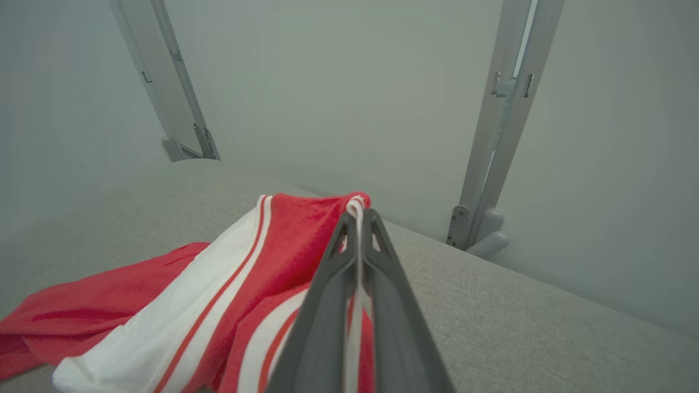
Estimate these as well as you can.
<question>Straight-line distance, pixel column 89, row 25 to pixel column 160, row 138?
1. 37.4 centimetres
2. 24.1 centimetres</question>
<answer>1</answer>
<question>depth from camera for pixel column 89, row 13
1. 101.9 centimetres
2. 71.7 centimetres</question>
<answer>2</answer>
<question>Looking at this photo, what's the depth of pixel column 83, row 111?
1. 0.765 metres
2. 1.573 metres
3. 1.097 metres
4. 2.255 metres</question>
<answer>1</answer>
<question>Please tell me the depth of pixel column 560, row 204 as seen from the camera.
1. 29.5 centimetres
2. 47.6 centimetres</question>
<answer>2</answer>
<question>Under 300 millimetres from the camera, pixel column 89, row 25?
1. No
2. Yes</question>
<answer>1</answer>
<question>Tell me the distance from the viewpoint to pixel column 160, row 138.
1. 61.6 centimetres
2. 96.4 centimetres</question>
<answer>2</answer>
